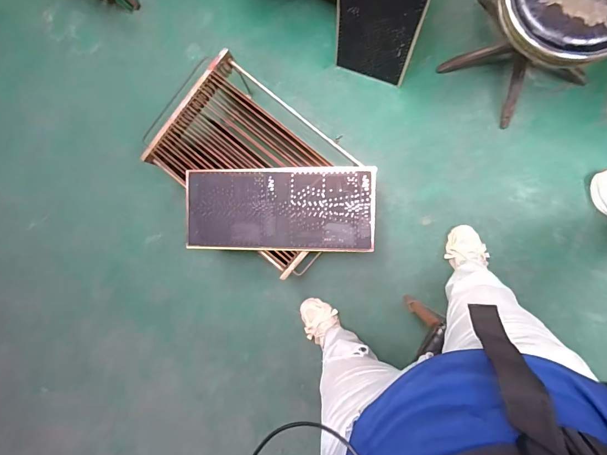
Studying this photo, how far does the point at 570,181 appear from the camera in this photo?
1093mm

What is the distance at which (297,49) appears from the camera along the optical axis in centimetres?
118.7

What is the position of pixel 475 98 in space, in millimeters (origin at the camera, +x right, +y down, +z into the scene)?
(535, -401, 1111)

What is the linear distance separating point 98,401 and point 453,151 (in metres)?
1.574

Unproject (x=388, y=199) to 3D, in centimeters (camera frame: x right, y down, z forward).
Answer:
(26.9, -9.0, 113.2)

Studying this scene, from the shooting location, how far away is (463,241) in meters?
1.091

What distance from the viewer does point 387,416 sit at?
333 millimetres

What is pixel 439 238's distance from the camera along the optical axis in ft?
3.754

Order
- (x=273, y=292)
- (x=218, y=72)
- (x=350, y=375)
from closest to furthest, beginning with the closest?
(x=350, y=375) → (x=218, y=72) → (x=273, y=292)

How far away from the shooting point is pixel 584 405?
0.956 ft

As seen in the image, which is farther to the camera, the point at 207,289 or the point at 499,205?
the point at 207,289

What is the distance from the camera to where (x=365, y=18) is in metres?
0.949

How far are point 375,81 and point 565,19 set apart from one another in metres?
0.506

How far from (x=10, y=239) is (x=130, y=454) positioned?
0.913m

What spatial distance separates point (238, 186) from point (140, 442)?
1.046 m

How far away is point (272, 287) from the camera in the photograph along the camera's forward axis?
120.7cm

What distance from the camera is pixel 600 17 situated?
740 millimetres

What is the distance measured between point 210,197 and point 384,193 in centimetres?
53.9

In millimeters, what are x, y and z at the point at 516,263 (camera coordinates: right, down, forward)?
(668, 113, 1126)

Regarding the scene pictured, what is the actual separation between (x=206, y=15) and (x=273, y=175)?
68.6 centimetres

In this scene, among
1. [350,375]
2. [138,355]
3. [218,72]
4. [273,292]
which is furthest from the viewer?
[138,355]

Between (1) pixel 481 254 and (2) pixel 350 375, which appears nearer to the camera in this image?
(2) pixel 350 375

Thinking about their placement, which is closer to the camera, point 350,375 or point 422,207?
point 350,375
